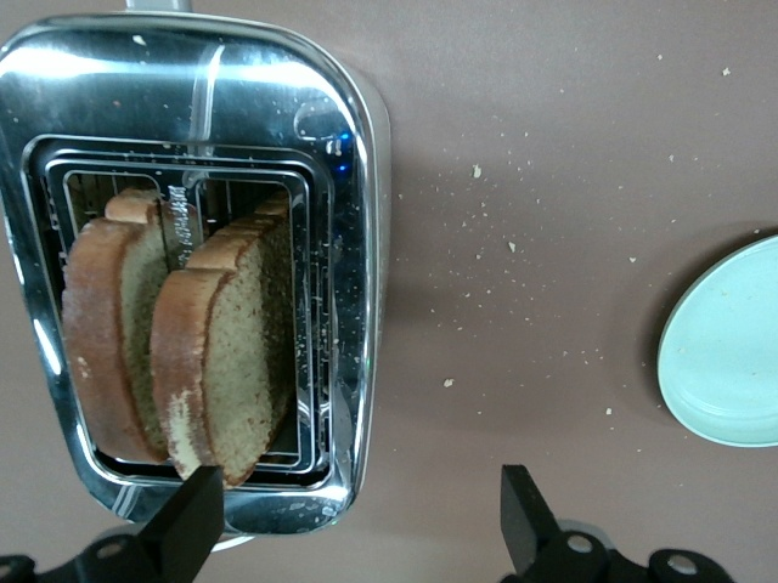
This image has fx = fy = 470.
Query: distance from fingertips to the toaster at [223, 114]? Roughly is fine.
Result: The toaster at [223, 114] is located 5 inches from the end effector's fingertips.
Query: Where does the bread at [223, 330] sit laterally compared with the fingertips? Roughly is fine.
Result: The lateral shift required before the jaws line up with the bread at [223, 330] is 2 inches left.
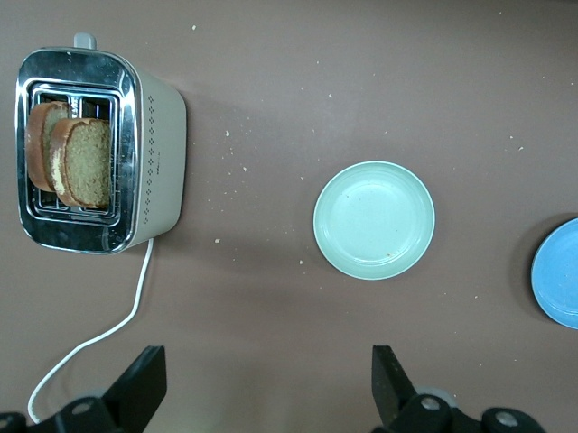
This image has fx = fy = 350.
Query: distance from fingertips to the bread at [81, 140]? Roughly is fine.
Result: The bread at [81, 140] is located 14 inches from the end effector's fingertips.
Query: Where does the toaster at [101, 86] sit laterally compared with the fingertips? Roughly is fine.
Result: The lateral shift required before the jaws line up with the toaster at [101, 86] is 8 inches left.
